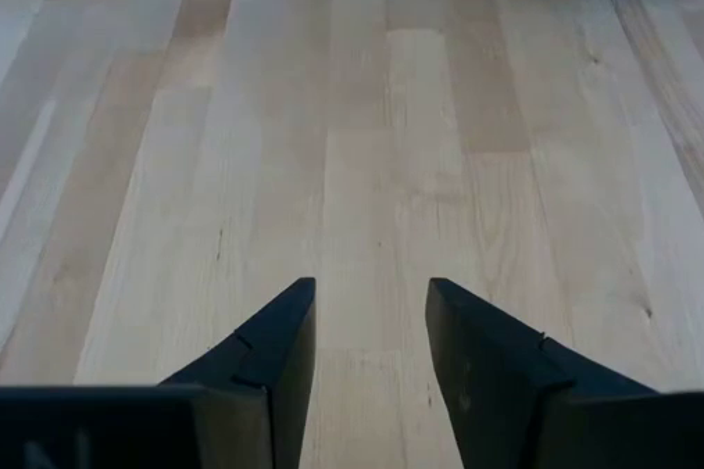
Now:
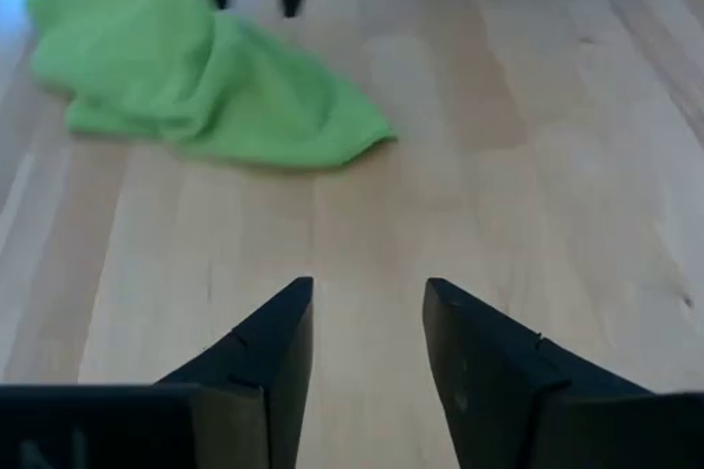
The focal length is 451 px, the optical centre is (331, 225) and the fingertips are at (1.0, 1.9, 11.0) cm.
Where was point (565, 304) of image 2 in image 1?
[544, 304]
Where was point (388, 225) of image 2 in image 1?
[390, 215]
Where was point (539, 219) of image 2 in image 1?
[529, 223]
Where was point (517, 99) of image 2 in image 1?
[522, 105]
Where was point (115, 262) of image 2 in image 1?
[129, 227]
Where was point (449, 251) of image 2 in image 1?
[444, 246]
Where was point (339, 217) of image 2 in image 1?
[345, 203]
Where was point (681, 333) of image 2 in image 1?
[639, 341]
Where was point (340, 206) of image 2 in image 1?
[347, 193]
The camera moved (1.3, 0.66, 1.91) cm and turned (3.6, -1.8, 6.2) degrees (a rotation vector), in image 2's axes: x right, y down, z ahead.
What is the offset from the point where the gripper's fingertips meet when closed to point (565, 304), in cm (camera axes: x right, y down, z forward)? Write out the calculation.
In image 1: (544, 304)
Lens distortion: small
Without the rotation = (544, 304) rotated by (-3.6, 1.8, -6.2) degrees = (573, 310)
Parallax in x = 573 - 565 = 8 px, too small to triangulate
Depth by eye ~ 22.9 cm
Right of the camera = (x - centre x) * depth / focal length = (565 - 331) * 22.9 / 451 = 11.9 cm
Down from the camera = (y - centre y) * depth / focal length = (304 - 225) * 22.9 / 451 = 4.0 cm
Offset = (right, down, depth) - fingertips = (11.9, 4.0, 22.9) - (1.0, 1.9, 11.0) = (10.9, 2.1, 11.9) cm
Is that point where the fingertips would close? no
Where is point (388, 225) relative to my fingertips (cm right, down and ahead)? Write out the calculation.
In image 1: (390, 215)
Lens distortion: small
Without the rotation = (390, 215) rotated by (-3.6, 1.8, -6.2) degrees = (405, 236)
Parallax in x = 405 - 388 = 17 px
Pixels from centre = 405 - 331 = 74 px
Depth = (focal length * move right - pixels from centre * move ahead) / parallax = (451 * 1.3 - 74 * 1.91) / 17 = (586.3 - 141.34) / 17 = 444.96 / 17 = 26.2 cm
Right of the camera = (x - centre x) * depth / focal length = (388 - 331) * 26.2 / 451 = 3.3 cm
Down from the camera = (y - centre y) * depth / focal length = (225 - 225) * 26.2 / 451 = 0.0 cm
Offset = (right, down, depth) - fingertips = (3.3, 0.0, 26.2) - (1.0, 1.9, 11.0) = (2.3, -1.9, 15.2) cm
Is that point where the fingertips would close? no
